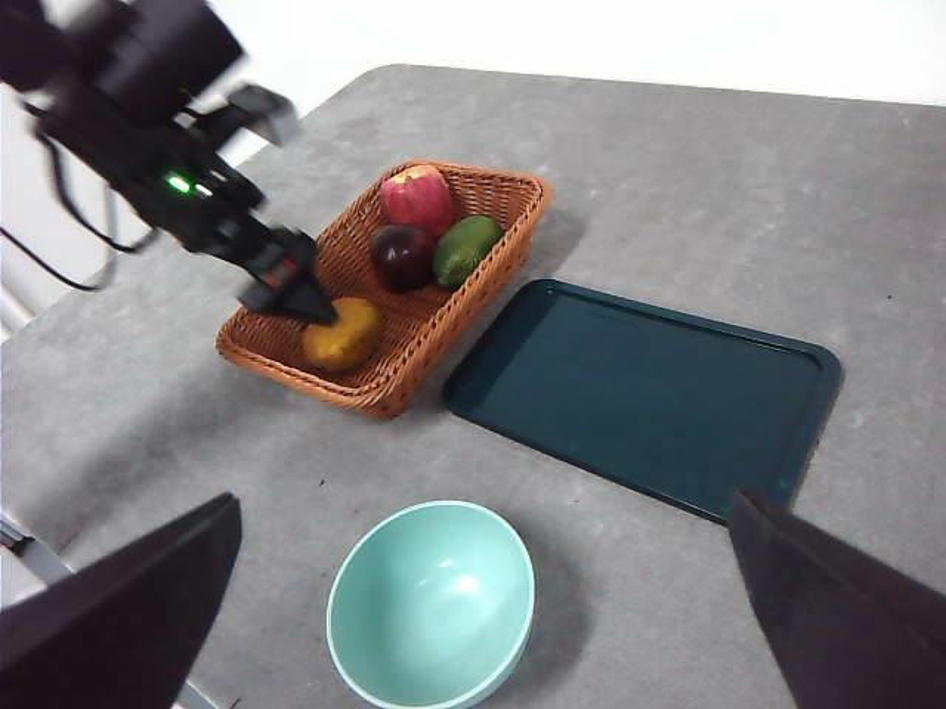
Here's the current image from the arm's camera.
Is the plate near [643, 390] inside 0.86 meters of the manipulator's finger tips? Return a boolean.
Answer: True
